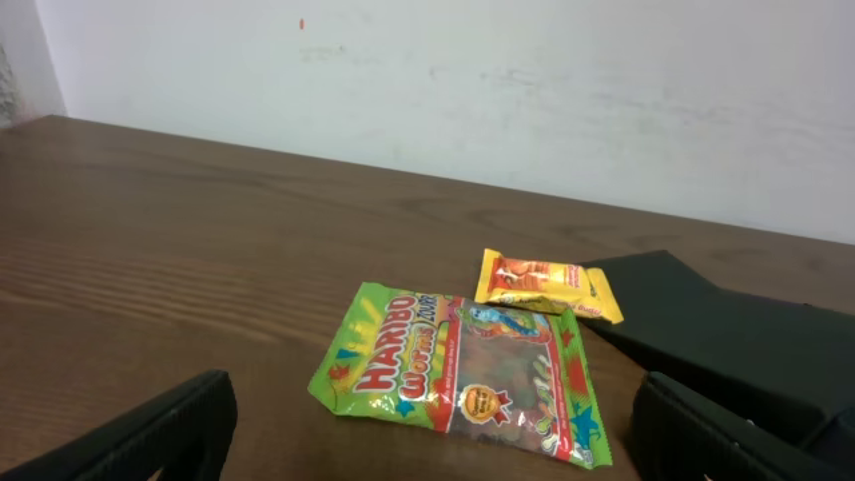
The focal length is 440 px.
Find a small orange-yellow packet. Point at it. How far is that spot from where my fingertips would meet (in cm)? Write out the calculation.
Where the fingertips would meet: pixel (426, 394), depth ~ 9.5 cm
Small orange-yellow packet: pixel (551, 287), depth ~ 37.7 cm
Ahead = object depth - fingertip depth = 37.7 - 9.5 = 28.2 cm
Right of the fingertips ~ 10.5 cm
Down from the fingertips ~ 0.7 cm
Total distance = sqrt(ahead**2 + right**2 + down**2) = sqrt(28.2**2 + 10.5**2 + 0.7**2) = 30.1 cm
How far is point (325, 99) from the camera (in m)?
0.573
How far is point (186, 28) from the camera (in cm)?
54.0
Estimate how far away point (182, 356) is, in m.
0.295
